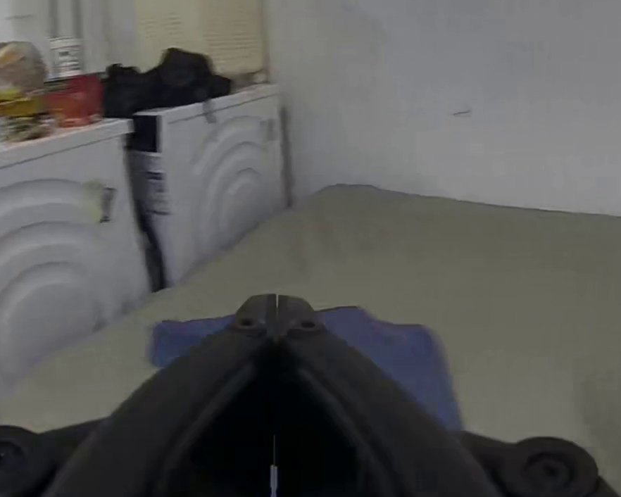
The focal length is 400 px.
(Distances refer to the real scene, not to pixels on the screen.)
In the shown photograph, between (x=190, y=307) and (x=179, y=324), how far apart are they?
3.17 inches

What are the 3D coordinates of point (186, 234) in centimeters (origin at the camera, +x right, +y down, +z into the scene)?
(-31.3, -2.7, 99.5)

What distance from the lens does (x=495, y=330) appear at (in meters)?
0.658

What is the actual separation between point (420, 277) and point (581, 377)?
39.4 cm

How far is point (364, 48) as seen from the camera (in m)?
1.188

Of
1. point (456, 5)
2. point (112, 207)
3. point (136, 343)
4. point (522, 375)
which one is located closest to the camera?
point (522, 375)

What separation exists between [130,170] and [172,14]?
48.6 cm

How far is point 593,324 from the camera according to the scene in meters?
0.625

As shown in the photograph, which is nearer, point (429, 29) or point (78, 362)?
point (78, 362)

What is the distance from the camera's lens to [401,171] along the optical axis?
132.7 cm

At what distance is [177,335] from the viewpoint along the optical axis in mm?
639

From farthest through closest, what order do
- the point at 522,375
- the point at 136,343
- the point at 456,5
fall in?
the point at 456,5 > the point at 136,343 > the point at 522,375

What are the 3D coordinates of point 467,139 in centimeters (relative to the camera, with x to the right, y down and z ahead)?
(50.5, -32.1, 117.8)

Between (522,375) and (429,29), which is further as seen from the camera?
(429,29)

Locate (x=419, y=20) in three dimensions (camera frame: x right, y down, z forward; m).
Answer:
(0.358, -0.688, 1.070)

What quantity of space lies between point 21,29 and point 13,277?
1.163m

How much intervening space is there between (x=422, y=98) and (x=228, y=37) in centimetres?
64.9

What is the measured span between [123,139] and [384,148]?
866 millimetres

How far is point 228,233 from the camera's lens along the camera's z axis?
1154mm

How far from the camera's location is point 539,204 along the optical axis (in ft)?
3.807

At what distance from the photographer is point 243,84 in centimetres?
119.9

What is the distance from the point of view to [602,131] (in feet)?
3.194

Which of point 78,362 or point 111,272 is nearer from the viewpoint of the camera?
point 78,362
